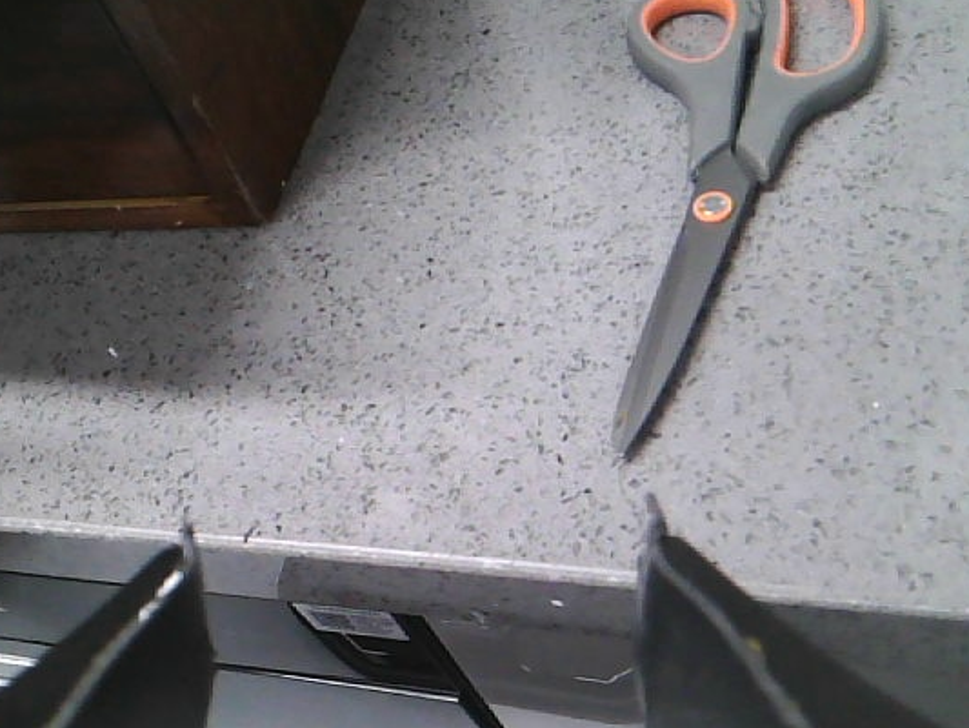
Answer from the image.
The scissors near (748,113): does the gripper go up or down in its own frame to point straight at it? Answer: up
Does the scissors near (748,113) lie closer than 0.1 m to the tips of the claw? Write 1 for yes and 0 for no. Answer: 0
